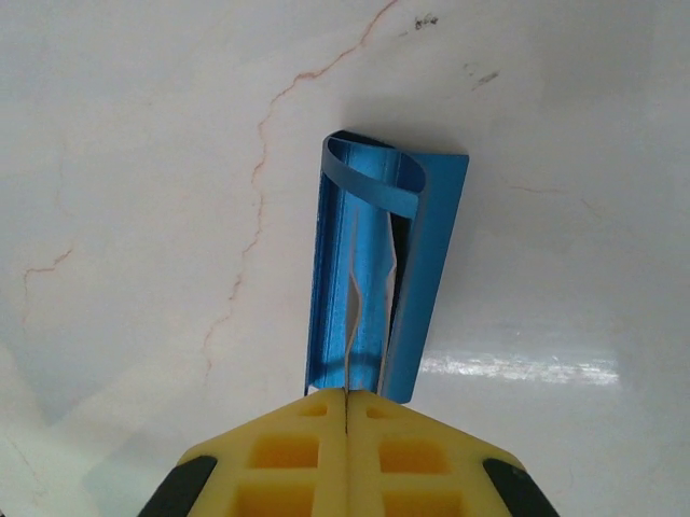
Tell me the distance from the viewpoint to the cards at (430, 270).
Roughly 137 mm.
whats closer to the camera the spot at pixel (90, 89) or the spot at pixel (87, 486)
I'd say the spot at pixel (90, 89).
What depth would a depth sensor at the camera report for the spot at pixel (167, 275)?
Estimated at 217 mm.
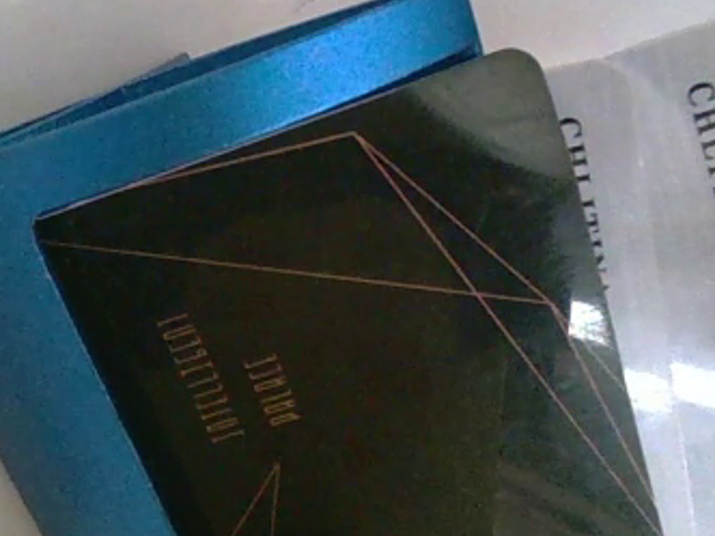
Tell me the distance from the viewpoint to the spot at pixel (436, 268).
Roughly 79 mm.
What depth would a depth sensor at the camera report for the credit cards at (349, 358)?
Estimated at 81 mm.
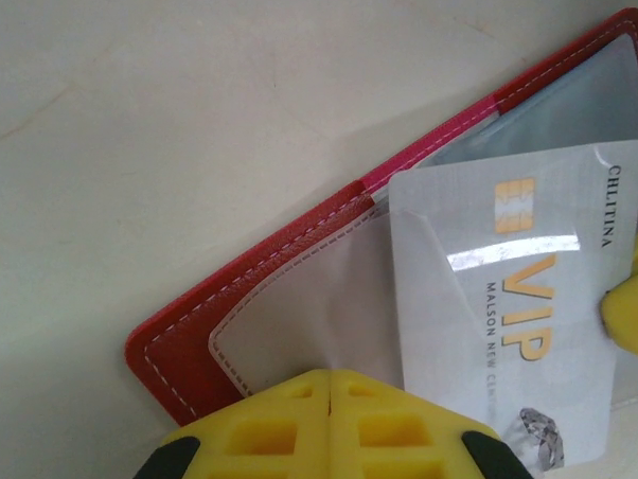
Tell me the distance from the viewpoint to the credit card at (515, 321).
Roughly 93 mm.
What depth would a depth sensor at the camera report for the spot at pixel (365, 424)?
Estimated at 71 mm.
